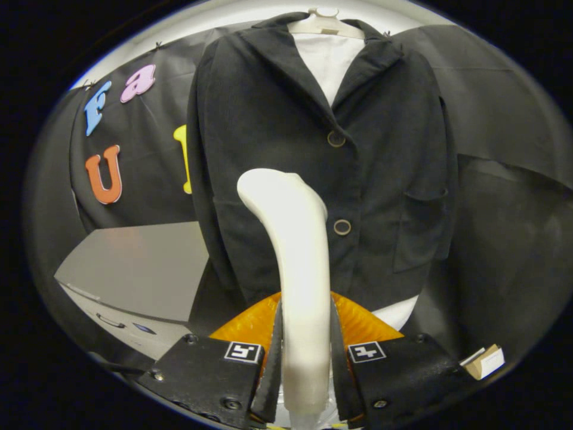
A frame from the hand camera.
Tell me how far into the scene the white steamer at (296, 263) sits, measured from the camera. Use mm. A rough figure will do. 117 millimeters.
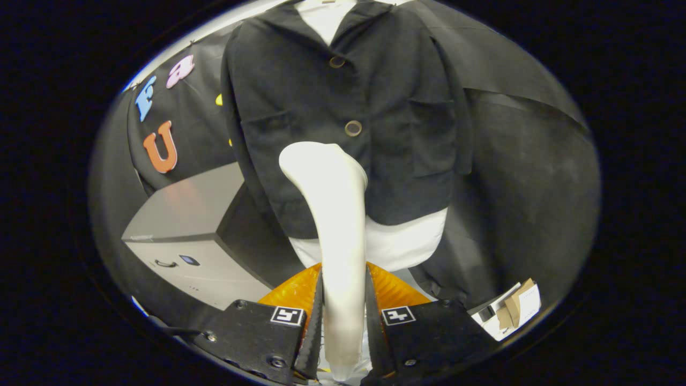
Tell me how far into the scene the white steamer at (334, 215) sits, measured from the camera. Use mm. A rough figure will do. 123 millimeters.
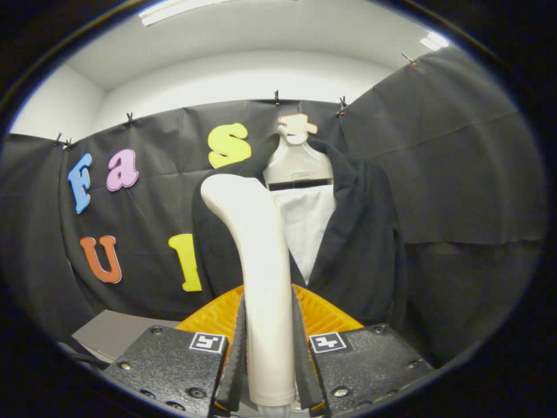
Tell me how far into the scene the garment steamer at (258, 272) sits, measured from the camera. Use mm. A rough figure will do. 112 millimeters.
